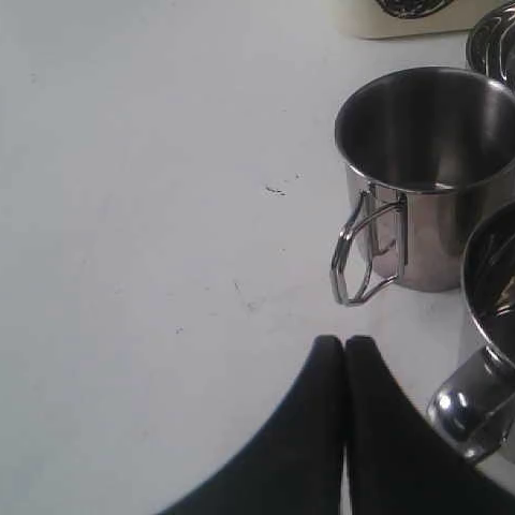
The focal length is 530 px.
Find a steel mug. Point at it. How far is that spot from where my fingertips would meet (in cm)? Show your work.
Where the fingertips would meet: at (343, 374), depth ~ 12.0 cm
Steel mug: at (431, 140), depth ~ 28.1 cm
Forward = object depth - fingertip depth = 28.1 - 12.0 = 16.1 cm
Right of the fingertips ~ 4.9 cm
Down from the fingertips ~ -8.2 cm
Straight-line distance = sqrt(forward**2 + right**2 + down**2) = sqrt(16.1**2 + 4.9**2 + (-8.2)**2) = 18.7 cm
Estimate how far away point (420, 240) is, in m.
0.223
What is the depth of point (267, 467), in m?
0.069
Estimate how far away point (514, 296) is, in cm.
21.7
